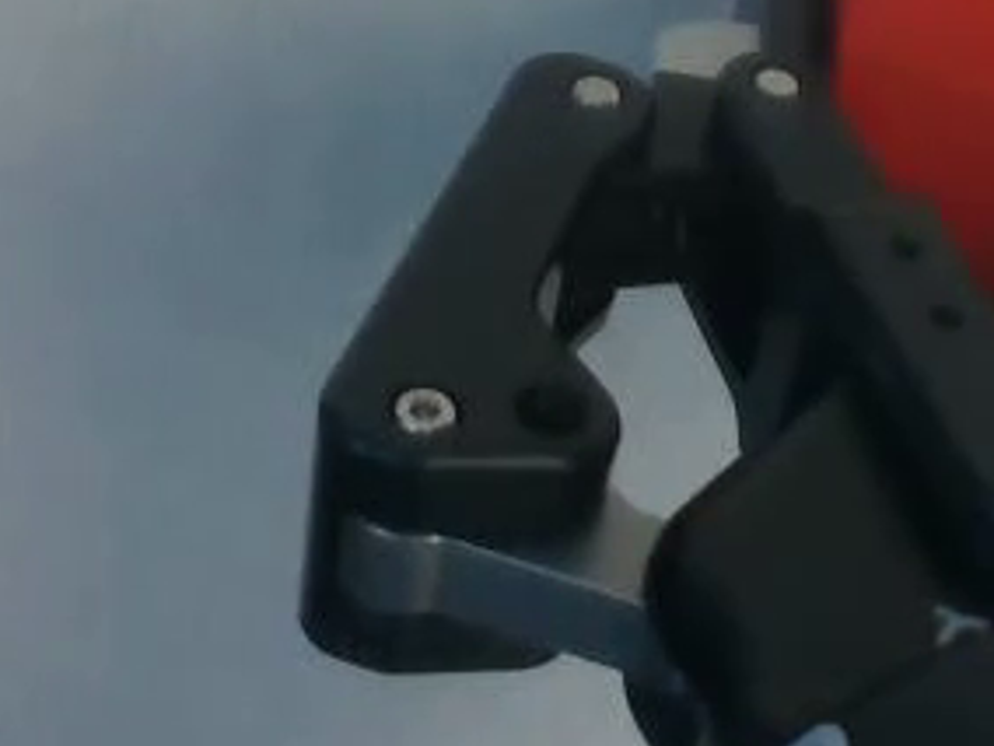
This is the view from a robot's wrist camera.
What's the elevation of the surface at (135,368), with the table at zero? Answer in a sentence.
The surface at (135,368) is 0.0 inches above the table.
